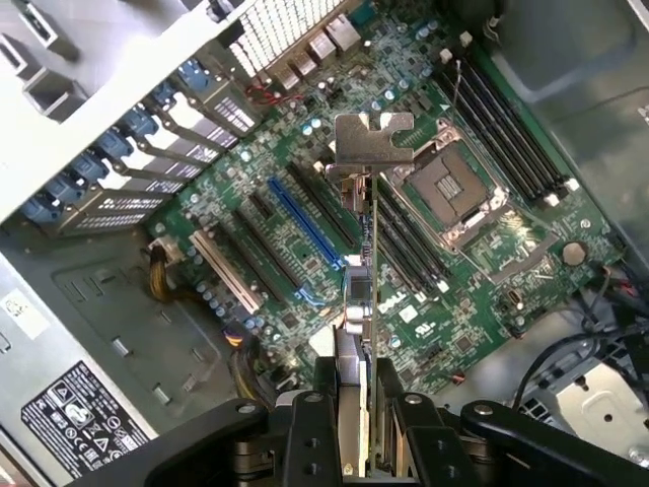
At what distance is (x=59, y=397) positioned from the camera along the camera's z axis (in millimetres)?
217

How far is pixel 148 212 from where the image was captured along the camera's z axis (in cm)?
34.3

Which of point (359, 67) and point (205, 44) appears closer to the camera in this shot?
point (205, 44)

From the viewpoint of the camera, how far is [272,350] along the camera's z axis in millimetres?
357

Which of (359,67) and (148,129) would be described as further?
(359,67)

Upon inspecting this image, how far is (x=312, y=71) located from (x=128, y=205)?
0.586 ft

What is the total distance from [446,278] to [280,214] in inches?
6.04

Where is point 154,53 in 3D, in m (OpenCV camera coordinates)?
(-0.082, -0.095, 0.193)

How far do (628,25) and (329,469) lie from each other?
0.832 ft

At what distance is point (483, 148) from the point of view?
337 millimetres

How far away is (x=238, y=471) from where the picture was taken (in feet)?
0.309

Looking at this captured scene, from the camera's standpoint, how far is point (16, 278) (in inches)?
8.35

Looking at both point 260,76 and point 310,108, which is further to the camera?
point 310,108

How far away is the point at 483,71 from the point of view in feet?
1.077

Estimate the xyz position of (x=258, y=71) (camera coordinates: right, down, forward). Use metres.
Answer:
(-0.049, -0.131, 0.294)

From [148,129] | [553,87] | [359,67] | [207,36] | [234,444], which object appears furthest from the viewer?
[359,67]

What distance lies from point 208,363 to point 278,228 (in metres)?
0.125

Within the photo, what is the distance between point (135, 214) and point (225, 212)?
73 millimetres

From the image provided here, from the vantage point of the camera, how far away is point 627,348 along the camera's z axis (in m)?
0.317

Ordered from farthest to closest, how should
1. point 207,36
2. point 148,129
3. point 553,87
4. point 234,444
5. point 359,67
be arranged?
point 359,67
point 553,87
point 148,129
point 207,36
point 234,444

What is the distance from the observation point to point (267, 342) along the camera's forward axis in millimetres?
361

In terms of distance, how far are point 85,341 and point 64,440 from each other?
0.056 meters

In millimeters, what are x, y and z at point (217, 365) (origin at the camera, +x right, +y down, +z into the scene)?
(-85, 94, 320)
